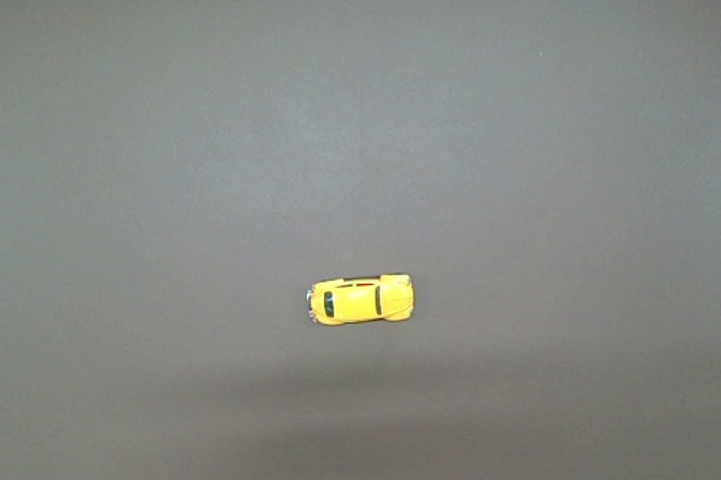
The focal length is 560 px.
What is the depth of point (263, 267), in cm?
58.5
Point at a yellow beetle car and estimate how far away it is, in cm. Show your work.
Position in the image: (384, 297)
Edge pixels: (307, 303), (413, 296)
Size in pixels = √((413 − 307)² + (303 − 296)²) = 106 px
Actual size ≈ 10.8 cm
Distance from the camera = focal length × actual size / size in pixels = 560 × 10.8 / 106 = 57.1 cm
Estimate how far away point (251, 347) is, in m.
0.597
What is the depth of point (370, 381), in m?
0.604
